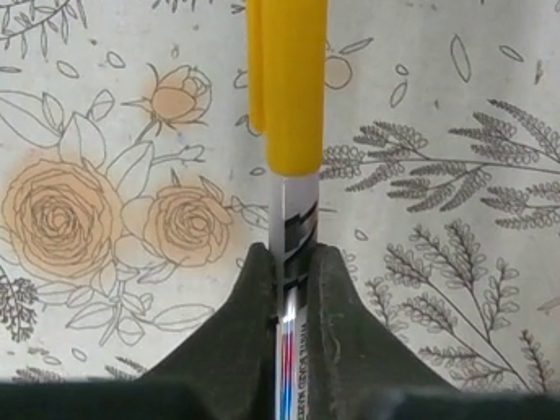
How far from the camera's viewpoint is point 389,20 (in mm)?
191

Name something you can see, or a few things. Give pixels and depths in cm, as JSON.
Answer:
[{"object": "marker", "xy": [290, 67], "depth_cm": 12.1}]

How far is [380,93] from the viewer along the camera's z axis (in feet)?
0.647

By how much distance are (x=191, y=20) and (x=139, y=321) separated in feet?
0.317

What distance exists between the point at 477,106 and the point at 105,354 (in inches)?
5.58

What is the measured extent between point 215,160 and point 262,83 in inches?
3.42

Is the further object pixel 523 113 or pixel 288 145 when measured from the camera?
pixel 523 113

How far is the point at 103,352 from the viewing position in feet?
0.771

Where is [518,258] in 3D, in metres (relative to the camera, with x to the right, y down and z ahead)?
(0.070, 0.014, 0.204)

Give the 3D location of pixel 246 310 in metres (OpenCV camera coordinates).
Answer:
(-0.005, 0.015, 0.106)

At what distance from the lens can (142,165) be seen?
215mm

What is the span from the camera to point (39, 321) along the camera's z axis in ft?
0.773

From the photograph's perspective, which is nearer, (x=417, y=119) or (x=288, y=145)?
(x=288, y=145)

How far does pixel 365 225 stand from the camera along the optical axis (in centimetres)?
20.9

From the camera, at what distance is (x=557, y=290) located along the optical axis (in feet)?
0.672

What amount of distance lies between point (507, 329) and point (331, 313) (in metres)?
0.124

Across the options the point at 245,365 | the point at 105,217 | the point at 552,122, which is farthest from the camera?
the point at 105,217

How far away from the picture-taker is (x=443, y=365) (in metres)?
0.217
